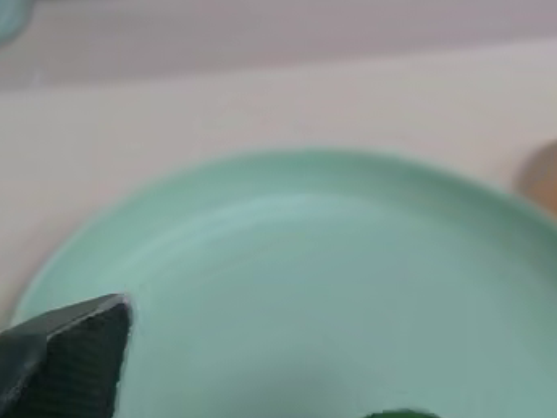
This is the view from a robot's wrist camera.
Which is the more faraway one, the surface at column 54, row 300 or the surface at column 380, row 191? Answer in a sentence. That's the surface at column 380, row 191.
Quick one: depth of the surface at column 134, row 228, in cm? Tell me briefly. About 21.0cm from the camera.
Find the real distance, not the image one, between the surface at column 523, row 351 and the surface at column 380, row 191. [cm] Tell me briefly. 7.9cm
The surface at column 509, row 246 and the surface at column 530, row 217: distance, in cm? Answer in a sentence. The distance is about 1.3cm.
Quick sanity check: the surface at column 530, row 217 more than 10cm out from the camera? Return a boolean. True
Not the pixel distance, the real one: how far is the surface at column 134, row 228 from the surface at column 430, row 326, in cm? Tell me briefly. About 10.1cm, straight-line.
